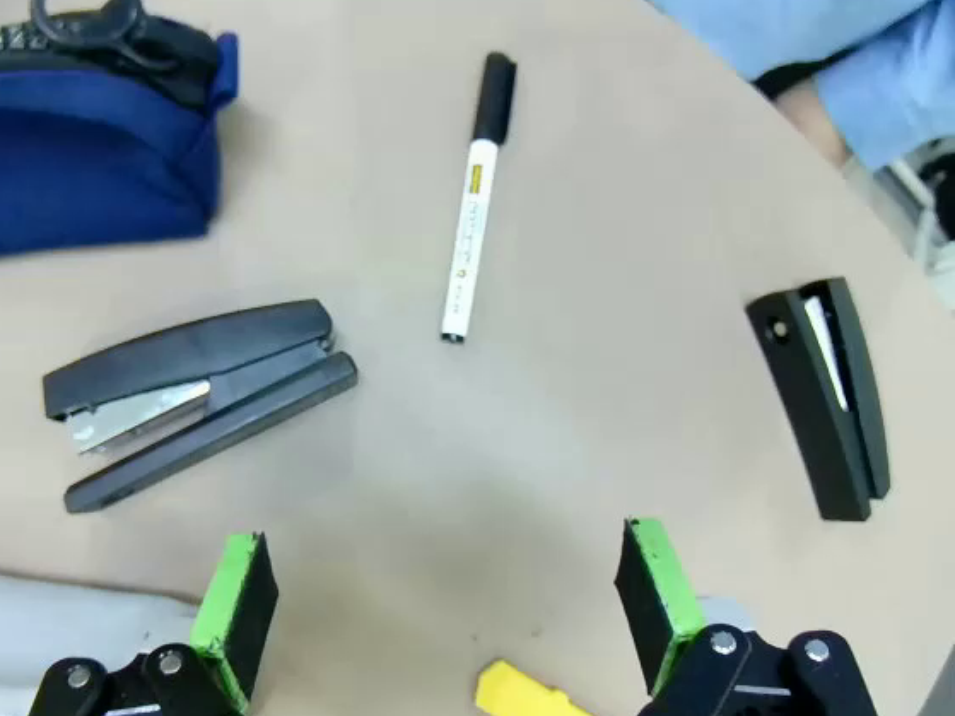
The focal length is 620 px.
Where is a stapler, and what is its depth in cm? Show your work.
Position in the image: (195, 397)
Edges: (159, 331), (217, 451)
Apparent size = √((217 − 159)² + (451 − 331)²) = 133 px
Physical size ≈ 5.0 cm
Distance from the camera = focal length × physical size ÷ apparent size = 620 × 5.0 ÷ 133 = 23.3 cm
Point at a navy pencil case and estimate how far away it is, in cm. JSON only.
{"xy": [35, 151], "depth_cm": 18.6}
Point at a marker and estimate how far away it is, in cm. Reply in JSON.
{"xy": [475, 200], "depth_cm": 25.5}
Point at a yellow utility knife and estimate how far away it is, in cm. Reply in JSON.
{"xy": [544, 710], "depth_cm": 23.8}
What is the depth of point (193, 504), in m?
0.237
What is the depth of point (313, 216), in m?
0.253
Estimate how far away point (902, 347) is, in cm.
28.8
